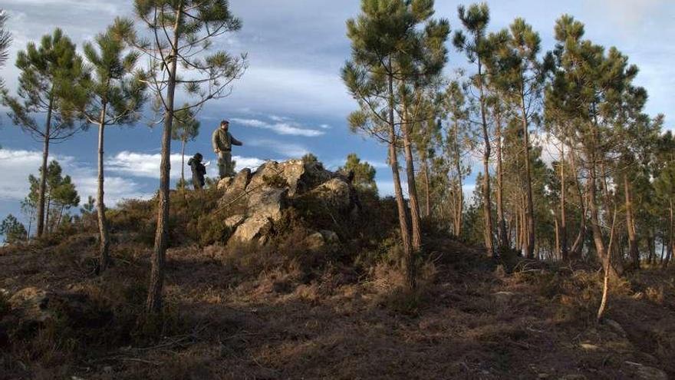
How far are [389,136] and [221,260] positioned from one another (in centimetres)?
537

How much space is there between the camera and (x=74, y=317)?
322 inches

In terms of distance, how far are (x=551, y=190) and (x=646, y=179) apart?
603 cm

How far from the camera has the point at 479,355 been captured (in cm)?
812

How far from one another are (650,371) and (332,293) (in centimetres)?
611

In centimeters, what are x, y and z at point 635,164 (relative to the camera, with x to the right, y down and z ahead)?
(1295, -110, 2152)

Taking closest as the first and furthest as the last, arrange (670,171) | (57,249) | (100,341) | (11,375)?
(11,375) → (100,341) → (57,249) → (670,171)

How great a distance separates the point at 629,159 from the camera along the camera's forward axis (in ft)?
65.3

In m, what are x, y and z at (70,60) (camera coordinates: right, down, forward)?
(-7.77, -3.78, 14.44)

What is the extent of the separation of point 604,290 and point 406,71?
269 inches

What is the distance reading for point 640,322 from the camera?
36.8ft

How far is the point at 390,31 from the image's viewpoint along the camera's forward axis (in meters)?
12.4

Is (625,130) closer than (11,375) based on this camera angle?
No

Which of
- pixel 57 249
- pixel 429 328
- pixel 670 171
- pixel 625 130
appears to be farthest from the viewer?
pixel 670 171

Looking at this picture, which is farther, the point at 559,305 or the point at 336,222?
the point at 336,222

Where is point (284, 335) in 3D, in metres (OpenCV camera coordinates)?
(-0.92, 2.52, 8.58)

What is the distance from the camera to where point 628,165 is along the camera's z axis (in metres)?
19.7

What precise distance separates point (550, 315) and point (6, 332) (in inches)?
394

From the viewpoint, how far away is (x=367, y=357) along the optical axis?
7.70 m

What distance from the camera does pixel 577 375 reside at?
25.1 ft

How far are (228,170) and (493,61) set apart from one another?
34.1 feet

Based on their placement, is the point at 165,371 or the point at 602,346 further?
the point at 602,346

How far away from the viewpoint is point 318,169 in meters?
16.8
